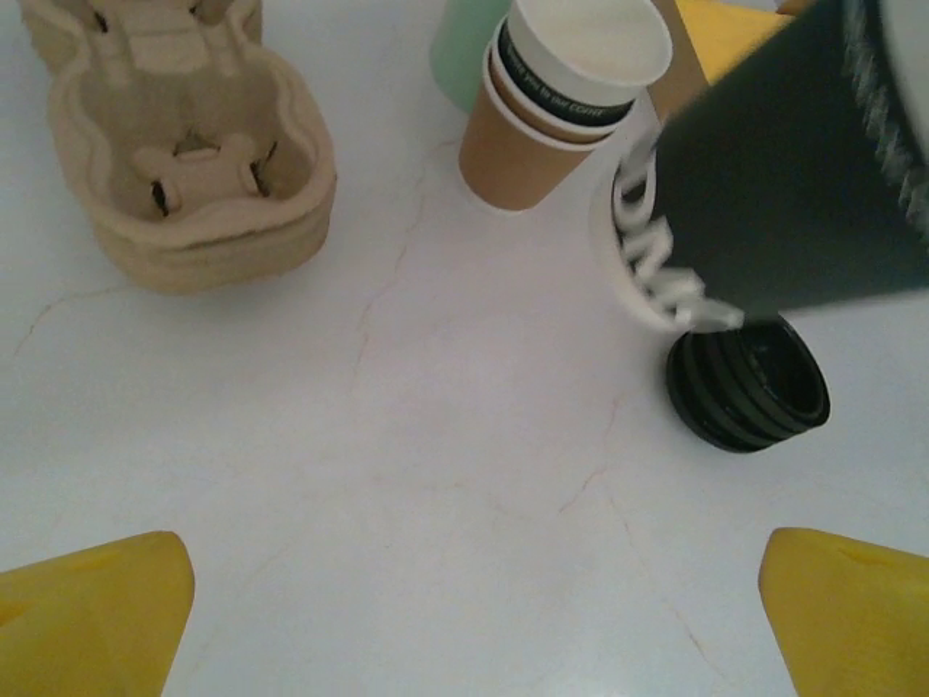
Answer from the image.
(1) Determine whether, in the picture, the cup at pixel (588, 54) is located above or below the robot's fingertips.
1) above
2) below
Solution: 1
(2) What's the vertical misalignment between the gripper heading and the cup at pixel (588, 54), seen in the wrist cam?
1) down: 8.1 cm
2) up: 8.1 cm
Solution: 2
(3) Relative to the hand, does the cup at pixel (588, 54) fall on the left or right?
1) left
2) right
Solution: 2
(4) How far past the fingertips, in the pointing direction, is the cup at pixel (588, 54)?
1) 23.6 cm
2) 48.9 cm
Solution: 1
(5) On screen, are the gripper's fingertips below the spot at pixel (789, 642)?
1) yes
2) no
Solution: 2
